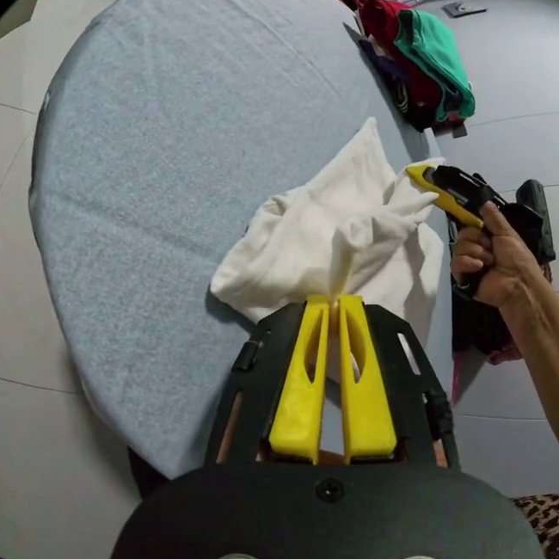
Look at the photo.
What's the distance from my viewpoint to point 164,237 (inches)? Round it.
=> 5 inches or so.
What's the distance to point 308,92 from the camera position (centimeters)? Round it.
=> 22 centimeters from the camera.
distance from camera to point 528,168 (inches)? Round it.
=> Close to 28 inches.
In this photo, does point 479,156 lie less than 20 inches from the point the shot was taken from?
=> No
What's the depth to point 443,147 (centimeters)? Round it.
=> Looks like 113 centimeters.
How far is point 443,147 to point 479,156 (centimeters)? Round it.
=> Close to 25 centimeters.
